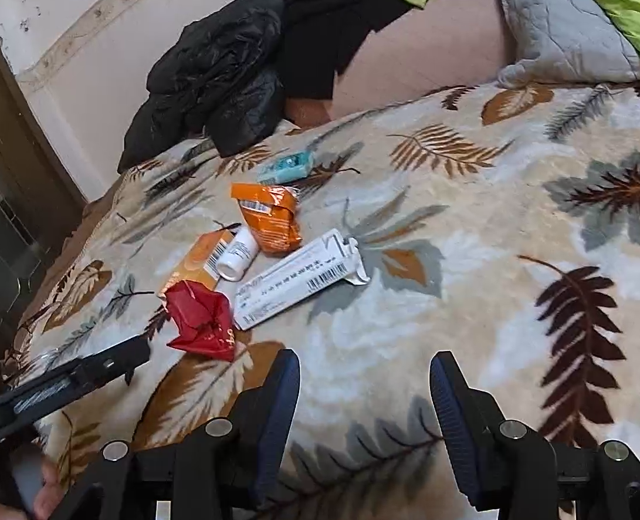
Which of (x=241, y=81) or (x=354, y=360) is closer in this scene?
(x=354, y=360)

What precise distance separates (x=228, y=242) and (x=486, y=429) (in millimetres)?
346

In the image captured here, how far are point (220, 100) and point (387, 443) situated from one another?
659 mm

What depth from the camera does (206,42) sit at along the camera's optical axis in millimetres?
629

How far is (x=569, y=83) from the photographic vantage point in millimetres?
426

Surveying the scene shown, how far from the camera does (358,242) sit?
1.090 feet

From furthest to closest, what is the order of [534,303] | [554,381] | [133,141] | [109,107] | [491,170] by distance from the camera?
[109,107] → [133,141] → [491,170] → [534,303] → [554,381]

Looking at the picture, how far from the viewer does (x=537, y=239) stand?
24.8cm

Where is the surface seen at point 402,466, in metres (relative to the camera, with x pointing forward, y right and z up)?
(0.169, 0.042, -0.112)

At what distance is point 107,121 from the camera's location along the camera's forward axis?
100.1 centimetres

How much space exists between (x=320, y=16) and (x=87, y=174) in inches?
39.53

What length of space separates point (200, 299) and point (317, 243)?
0.374ft

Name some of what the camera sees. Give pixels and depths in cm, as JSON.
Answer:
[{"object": "black jacket", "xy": [217, 78], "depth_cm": 63.1}, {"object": "leaf-print blanket", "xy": [575, 225], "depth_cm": 23.9}]

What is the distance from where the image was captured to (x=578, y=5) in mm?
364

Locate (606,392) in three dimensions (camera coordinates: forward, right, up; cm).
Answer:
(14.2, 15.6, -7.4)

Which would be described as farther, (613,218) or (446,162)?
(446,162)

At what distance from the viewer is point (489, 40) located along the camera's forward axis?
0.535m

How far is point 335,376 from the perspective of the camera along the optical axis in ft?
0.756
